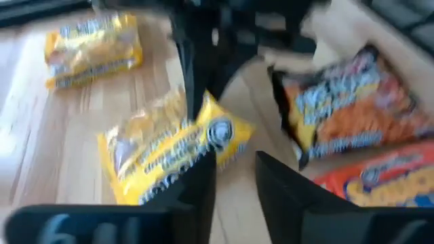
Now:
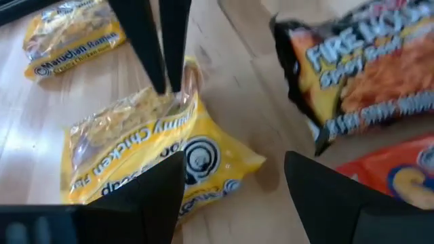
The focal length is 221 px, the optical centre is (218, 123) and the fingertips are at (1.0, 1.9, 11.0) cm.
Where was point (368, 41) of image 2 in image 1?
[335, 95]
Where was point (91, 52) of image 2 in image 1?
[110, 70]
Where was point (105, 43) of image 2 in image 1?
[123, 64]
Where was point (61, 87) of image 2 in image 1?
[80, 98]
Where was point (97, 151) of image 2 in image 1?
[136, 147]
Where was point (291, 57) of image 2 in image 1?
[283, 98]
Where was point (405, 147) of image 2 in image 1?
[354, 167]
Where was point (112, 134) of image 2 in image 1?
[147, 133]
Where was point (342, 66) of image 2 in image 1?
[318, 110]
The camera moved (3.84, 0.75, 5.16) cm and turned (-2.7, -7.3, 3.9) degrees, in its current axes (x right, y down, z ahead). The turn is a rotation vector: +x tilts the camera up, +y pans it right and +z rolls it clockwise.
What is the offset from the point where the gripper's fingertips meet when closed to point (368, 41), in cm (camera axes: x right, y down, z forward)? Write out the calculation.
Match in image 1: (335, 95)
Lens distortion: small
Without the rotation = (335, 95) rotated by (2.7, 7.3, -3.9) degrees = (372, 72)
Shift in y = 72 − 41 = 31 px
Pixels from centre = 72 − 123 = -51 px
Depth = (focal length × move down − pixels from centre × move ahead) / shift = (221 × 0.75 − (-51) × 5.16) / 31 = (165.75 − (-263.16)) / 31 = 428.91 / 31 = 13.8 cm
Right of the camera ≈ 9.5 cm
Down from the camera ≈ -5.2 cm
From the fingertips = (right, down, depth) − fingertips = (9.5, -5.2, 13.8) − (1.0, 1.9, 11.0) = (8.5, -7.1, 2.8) cm
If I closed now, would that point be between the fingertips? no
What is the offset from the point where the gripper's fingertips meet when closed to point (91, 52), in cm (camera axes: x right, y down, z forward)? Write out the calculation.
Match in image 1: (110, 70)
Lens distortion: small
Without the rotation = (110, 70) rotated by (2.7, 7.3, -3.9) degrees = (139, 68)
Shift in x = 139 − 91 = 48 px
Pixels from centre = 139 − 218 = -79 px
Depth = (focal length × move right − pixels from centre × move ahead) / shift = (221 × 3.84 − (-79) × 5.16) / 48 = (848.64 − (-407.64)) / 48 = 1256.28 / 48 = 26.2 cm
Right of the camera ≈ -15.2 cm
Down from the camera ≈ -8.6 cm
From the fingertips = (right, down, depth) − fingertips = (-15.2, -8.6, 26.2) − (1.0, 1.9, 11.0) = (-16.2, -10.5, 15.2) cm
If I closed now, would that point be between the fingertips? no
